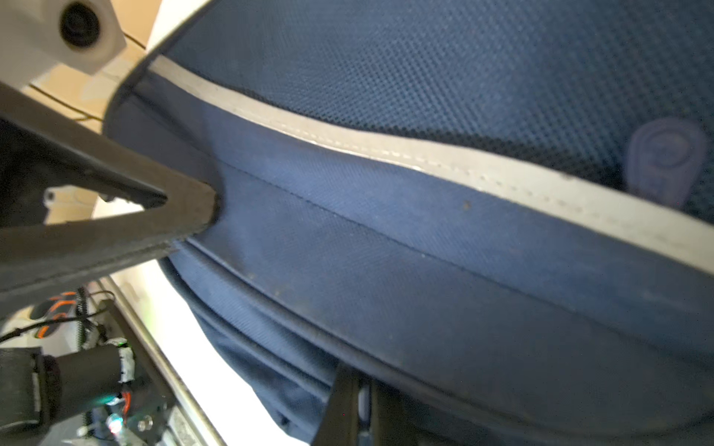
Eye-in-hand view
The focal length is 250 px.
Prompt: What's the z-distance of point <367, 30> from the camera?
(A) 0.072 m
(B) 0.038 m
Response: (A) 0.072 m

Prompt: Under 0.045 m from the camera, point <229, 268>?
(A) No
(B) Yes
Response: (A) No

